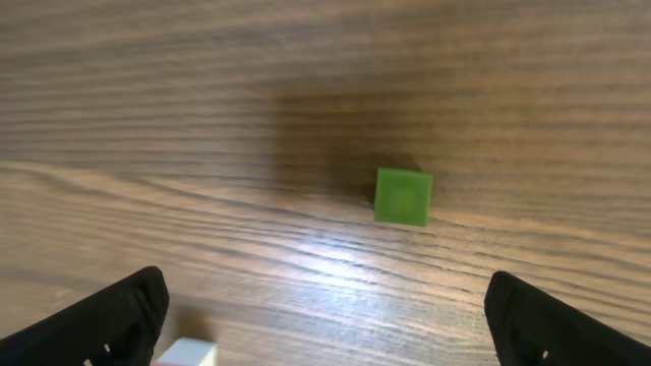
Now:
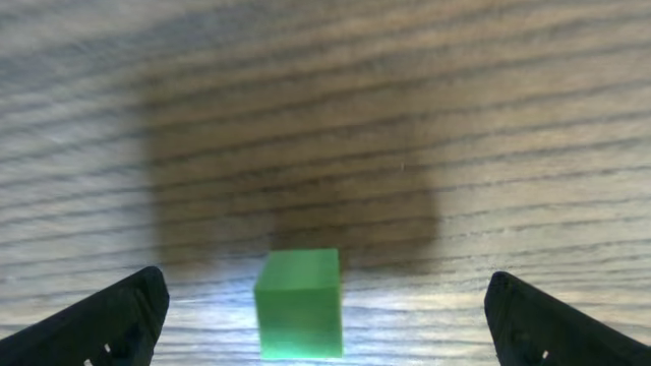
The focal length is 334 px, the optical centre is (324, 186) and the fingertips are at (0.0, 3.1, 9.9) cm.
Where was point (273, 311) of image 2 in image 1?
[387, 187]
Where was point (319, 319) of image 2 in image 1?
[415, 198]
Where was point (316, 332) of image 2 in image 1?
[411, 208]
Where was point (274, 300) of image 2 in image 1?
[389, 180]
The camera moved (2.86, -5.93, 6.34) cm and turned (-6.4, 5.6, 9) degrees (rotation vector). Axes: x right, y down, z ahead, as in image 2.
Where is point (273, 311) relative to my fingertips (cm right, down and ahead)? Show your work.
In image 1: (387, 187)
Lens distortion: small
Without the rotation = (387, 187) rotated by (6.4, -5.6, -9) degrees = (351, 143)
Disparity in y = 143 - 311 = -168 px
Pixels from centre = 143 - 186 = -43 px
Depth = (focal length × move down - pixels from centre × move ahead) / disparity = (334 × (-5.93) - (-43) × 6.34) / (-168) = (-1980.62 - (-272.62)) / (-168) = -1708 / (-168) = 10.2 cm
Right of the camera = (x - centre x) × depth / focal length = (273 - 324) × 10.2 / 334 = -1.6 cm
Down from the camera = (y - centre y) × depth / focal length = (311 - 186) × 10.2 / 334 = 3.8 cm
Offset = (right, down, depth) - fingertips = (-1.6, 3.8, 10.2) - (0.0, 3.1, 9.9) = (-1.6, 0.7, 0.3) cm
Would closing now pinch that exact spot? yes
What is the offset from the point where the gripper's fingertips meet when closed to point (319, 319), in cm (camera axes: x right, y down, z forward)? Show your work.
In image 1: (415, 198)
Lens distortion: small
Without the rotation = (415, 198) rotated by (6.4, -5.6, -9) degrees = (379, 149)
Disparity in y = 149 - 319 = -170 px
Pixels from centre = 149 - 186 = -37 px
Depth = (focal length × move down - pixels from centre × move ahead) / disparity = (334 × (-5.93) - (-37) × 6.34) / (-170) = (-1980.62 - (-234.58)) / (-170) = -1746.04 / (-170) = 10.3 cm
Right of the camera = (x - centre x) × depth / focal length = (319 - 324) × 10.3 / 334 = -0.2 cm
Down from the camera = (y - centre y) × depth / focal length = (319 - 186) × 10.3 / 334 = 4.1 cm
Offset = (right, down, depth) - fingertips = (-0.2, 4.1, 10.3) - (0.0, 3.1, 9.9) = (-0.2, 1.0, 0.4) cm
Would closing now pinch that exact spot? maybe
